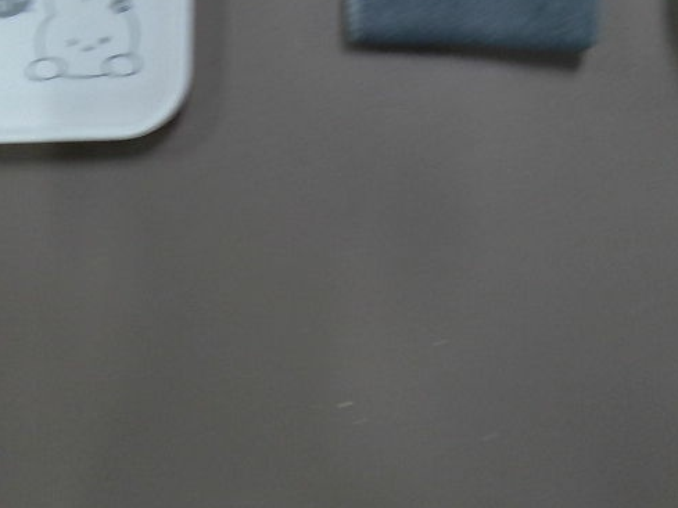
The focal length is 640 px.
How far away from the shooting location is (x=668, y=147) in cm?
32.3

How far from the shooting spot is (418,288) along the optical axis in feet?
1.062

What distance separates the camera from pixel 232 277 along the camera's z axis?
326mm

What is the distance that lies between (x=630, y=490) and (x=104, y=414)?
0.259 metres

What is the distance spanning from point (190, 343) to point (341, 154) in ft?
0.406

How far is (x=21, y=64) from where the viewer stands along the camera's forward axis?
0.331 m

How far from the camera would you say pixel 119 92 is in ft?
1.075

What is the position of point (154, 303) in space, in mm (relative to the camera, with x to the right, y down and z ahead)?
(-95, 26, 327)

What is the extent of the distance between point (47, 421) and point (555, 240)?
0.892 ft

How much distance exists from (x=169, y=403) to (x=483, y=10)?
0.253 meters

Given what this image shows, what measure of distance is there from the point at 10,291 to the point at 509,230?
258mm

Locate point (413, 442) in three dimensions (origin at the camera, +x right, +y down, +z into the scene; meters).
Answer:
(0.036, 0.092, 0.321)

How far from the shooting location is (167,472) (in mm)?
323

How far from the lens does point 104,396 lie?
0.325 meters

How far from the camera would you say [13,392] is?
0.327 m

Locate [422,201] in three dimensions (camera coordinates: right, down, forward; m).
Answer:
(0.042, -0.027, 0.325)

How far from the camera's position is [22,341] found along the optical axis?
0.328 m

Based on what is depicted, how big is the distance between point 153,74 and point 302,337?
0.158 meters
